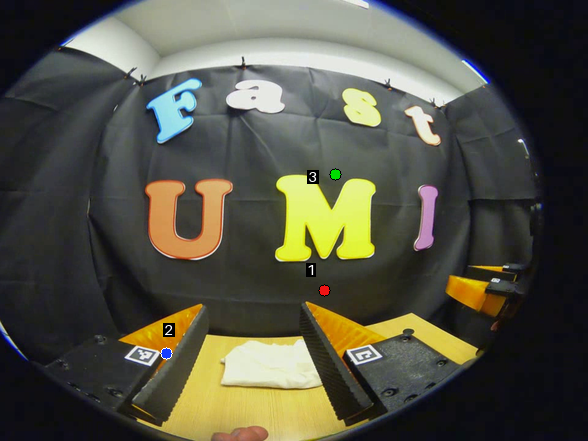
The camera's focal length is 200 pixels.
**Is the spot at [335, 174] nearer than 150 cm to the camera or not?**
Yep.

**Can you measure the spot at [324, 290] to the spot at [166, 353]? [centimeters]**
59.9 cm.

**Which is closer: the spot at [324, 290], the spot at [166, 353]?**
The spot at [166, 353].

